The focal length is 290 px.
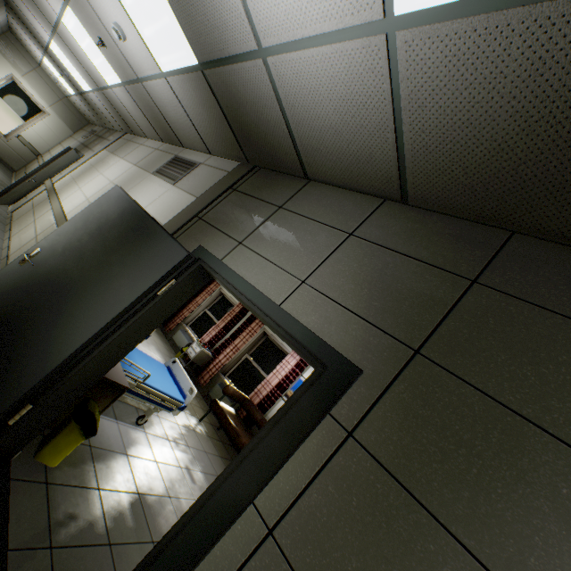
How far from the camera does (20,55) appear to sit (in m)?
9.55

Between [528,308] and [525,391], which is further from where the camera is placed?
[528,308]

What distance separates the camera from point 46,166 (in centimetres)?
619

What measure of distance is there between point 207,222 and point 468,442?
2.62 metres

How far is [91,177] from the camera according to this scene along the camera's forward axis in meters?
5.84

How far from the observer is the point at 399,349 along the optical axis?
139cm

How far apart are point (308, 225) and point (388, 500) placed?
68.8 inches

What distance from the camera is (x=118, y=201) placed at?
2.94 m

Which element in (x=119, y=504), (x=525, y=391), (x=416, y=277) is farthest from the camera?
(x=119, y=504)

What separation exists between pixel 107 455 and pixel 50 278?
1955 mm

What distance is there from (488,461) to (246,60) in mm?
2730

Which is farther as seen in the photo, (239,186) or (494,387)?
(239,186)

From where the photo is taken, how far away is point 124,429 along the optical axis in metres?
3.67

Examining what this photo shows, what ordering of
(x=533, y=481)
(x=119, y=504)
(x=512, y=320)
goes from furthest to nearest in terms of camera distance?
(x=119, y=504) > (x=512, y=320) > (x=533, y=481)

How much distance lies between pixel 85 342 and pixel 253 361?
5861mm

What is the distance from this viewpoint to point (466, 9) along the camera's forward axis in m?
1.05

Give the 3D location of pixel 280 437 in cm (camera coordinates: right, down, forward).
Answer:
(-2, 70, 132)

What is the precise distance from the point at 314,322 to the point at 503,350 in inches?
34.9

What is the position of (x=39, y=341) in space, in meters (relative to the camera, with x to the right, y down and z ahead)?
(-1.98, 0.45, 2.30)

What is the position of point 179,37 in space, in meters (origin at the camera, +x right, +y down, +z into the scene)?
(-0.93, -2.17, 2.50)

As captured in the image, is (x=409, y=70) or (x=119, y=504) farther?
(x=119, y=504)

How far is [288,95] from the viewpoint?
6.66 ft

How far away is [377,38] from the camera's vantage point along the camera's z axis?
1333mm
